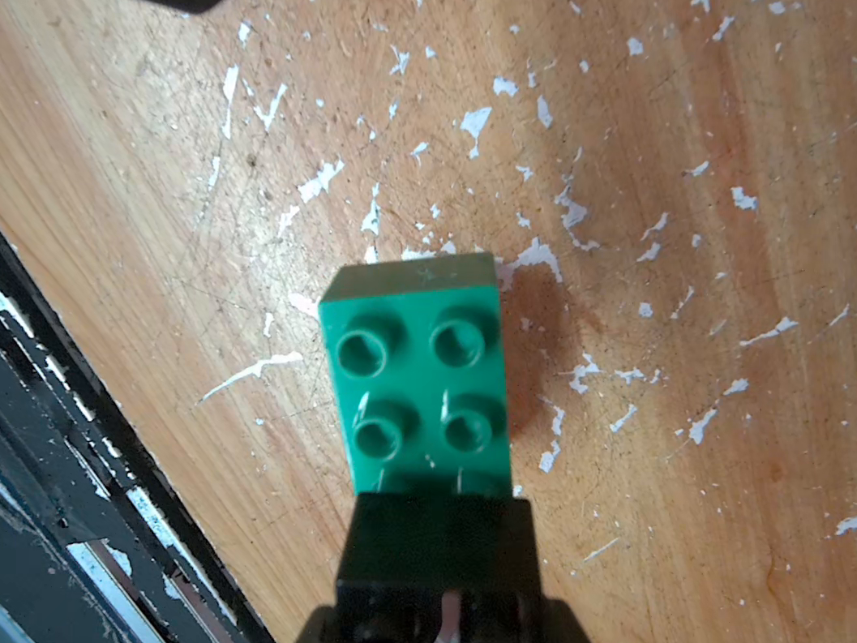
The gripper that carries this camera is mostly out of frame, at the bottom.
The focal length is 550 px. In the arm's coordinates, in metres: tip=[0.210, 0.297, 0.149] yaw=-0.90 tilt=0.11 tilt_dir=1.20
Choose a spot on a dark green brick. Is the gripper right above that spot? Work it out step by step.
Dark green brick: pixel (419, 371)
Spot straight below the gripper: (444, 633)
Gap right in the image: about -0.005 m
Gap up in the image: about 0.040 m
Image right, in the arm's axes = (cos(yaw), sin(yaw)) = (cos(-0.90), sin(-0.90)) = (0.622, -0.783)
Image up, in the arm's axes = (-sin(yaw), cos(yaw)) = (0.783, 0.622)
Move = gap right * image right + gap up * image up = -0.005 * (0.622, -0.783) + 0.040 * (0.783, 0.622) = (0.028, 0.029) m
New position = tip + move = (0.210, 0.297) + (0.028, 0.029) = (0.238, 0.326) m
Distance to move = sqrt(0.028^2 + 0.029^2) = 0.040 m
Lined up (within 0.02 m)? 0.040 >= 0.02, so no
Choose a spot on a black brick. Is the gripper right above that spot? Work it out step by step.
Black brick: pixel (436, 546)
Spot straight below the gripper: (444, 633)
Gap right in the image: about -0.001 m
Gap up in the image: about 0.018 m
Image right, in the arm's axes = (cos(yaw), sin(yaw)) = (cos(-0.90), sin(-0.90)) = (0.622, -0.783)
Image up, in the arm's axes = (-sin(yaw), cos(yaw)) = (0.783, 0.622)
Move = gap right * image right + gap up * image up = -0.001 * (0.622, -0.783) + 0.018 * (0.783, 0.622) = (0.013, 0.012) m
New position = tip + move = (0.210, 0.297) + (0.013, 0.012) = (0.223, 0.309) m
Distance to move = sqrt(0.013^2 + 0.012^2) = 0.018 m
Lined up (within 0.02 m)? 0.018 < 0.02, so yes
